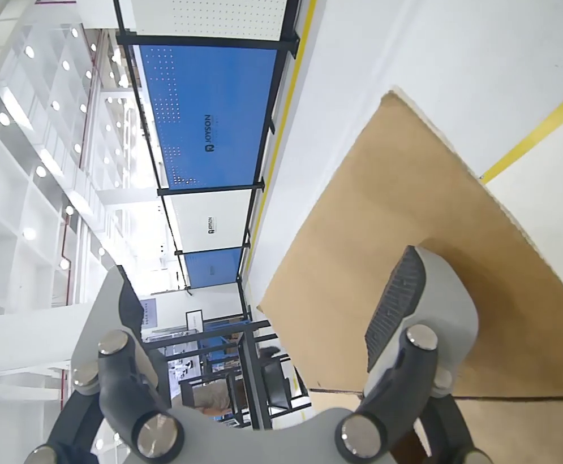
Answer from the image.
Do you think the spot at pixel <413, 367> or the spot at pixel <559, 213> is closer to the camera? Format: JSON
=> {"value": "spot at pixel <413, 367>"}
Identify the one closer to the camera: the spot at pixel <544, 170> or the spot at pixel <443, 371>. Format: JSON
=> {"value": "spot at pixel <443, 371>"}
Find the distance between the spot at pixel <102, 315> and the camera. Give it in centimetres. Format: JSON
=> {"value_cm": 8.8}
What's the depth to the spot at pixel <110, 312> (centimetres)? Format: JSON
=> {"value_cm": 8.9}
